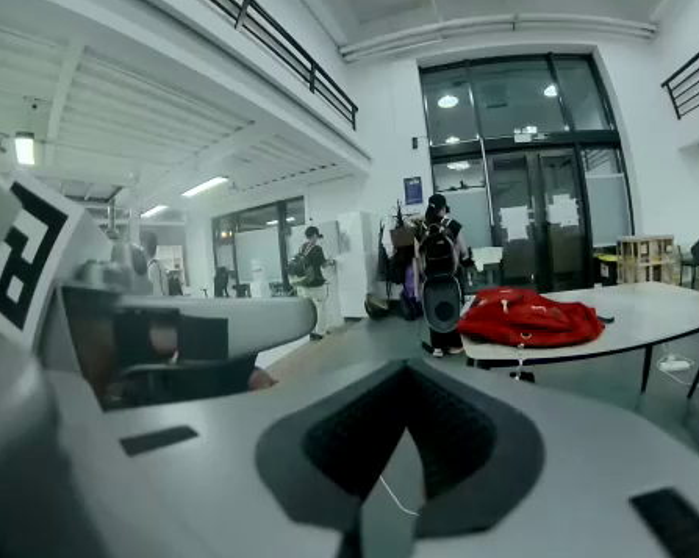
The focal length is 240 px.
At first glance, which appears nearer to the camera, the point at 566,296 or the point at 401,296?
the point at 566,296

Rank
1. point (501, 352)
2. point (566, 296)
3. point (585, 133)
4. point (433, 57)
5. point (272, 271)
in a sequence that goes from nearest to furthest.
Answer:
point (501, 352) → point (566, 296) → point (585, 133) → point (433, 57) → point (272, 271)

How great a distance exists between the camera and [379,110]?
3469 millimetres

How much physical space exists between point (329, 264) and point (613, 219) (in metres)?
4.793

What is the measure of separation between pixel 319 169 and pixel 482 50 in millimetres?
3691

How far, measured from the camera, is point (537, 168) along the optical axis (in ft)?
8.967

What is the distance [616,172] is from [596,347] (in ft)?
14.605

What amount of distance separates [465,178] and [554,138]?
1.710m

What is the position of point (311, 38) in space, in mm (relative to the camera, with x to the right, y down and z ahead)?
(-780, -3469, 2505)

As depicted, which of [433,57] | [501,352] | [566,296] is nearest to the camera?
[501,352]

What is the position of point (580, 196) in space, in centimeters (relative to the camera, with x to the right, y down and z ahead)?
(363.6, -124.0, 246.5)

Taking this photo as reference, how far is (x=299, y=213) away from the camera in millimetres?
4726

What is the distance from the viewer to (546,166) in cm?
265.3

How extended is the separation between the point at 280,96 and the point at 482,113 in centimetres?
330.3

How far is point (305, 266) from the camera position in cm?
332.8

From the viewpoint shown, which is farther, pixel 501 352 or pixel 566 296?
pixel 566 296

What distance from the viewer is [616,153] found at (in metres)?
1.988

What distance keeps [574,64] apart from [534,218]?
3.279 m

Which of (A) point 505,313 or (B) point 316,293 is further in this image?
(B) point 316,293

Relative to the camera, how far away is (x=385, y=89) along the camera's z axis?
11.002ft

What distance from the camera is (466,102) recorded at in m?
3.048

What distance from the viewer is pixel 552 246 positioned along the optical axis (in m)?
2.839

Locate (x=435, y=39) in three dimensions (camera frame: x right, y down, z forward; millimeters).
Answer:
(1208, -3962, 2551)
